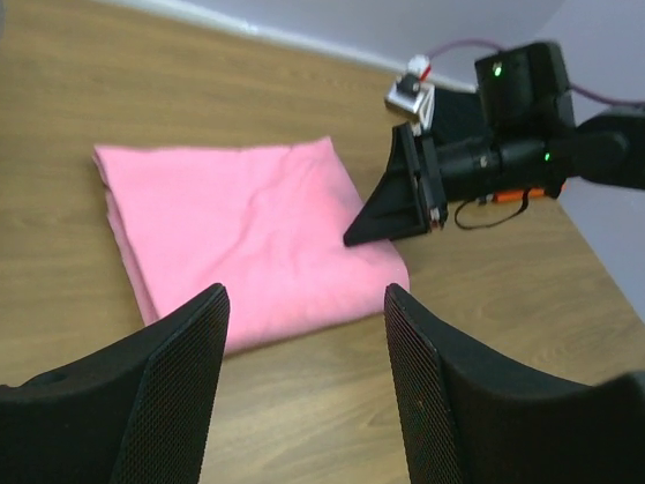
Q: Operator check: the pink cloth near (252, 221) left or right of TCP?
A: Left for the pink cloth near (252, 221).
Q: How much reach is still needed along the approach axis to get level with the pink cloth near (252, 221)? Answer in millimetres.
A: Approx. 205mm.
